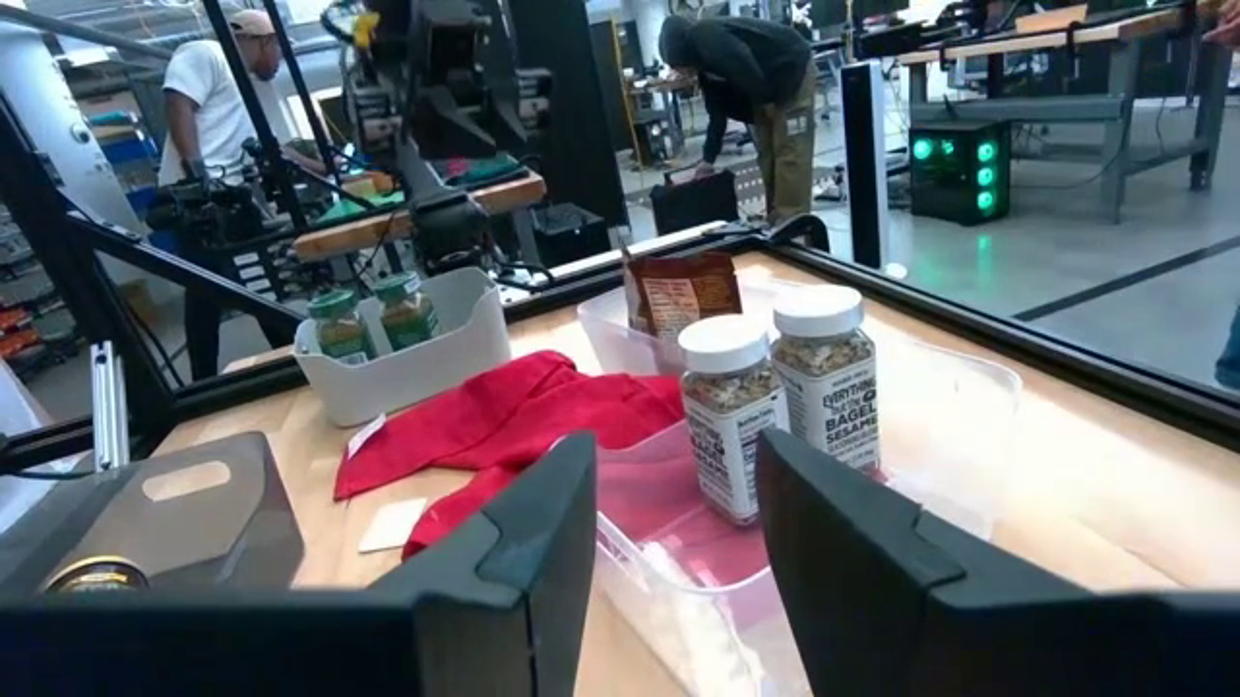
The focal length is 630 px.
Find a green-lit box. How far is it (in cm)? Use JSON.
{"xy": [954, 150], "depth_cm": 418.0}
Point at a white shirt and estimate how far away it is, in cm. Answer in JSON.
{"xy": [204, 88], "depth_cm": 249.9}
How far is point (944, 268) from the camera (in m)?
3.52
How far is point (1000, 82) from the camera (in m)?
4.29
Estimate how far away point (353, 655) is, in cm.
3.5
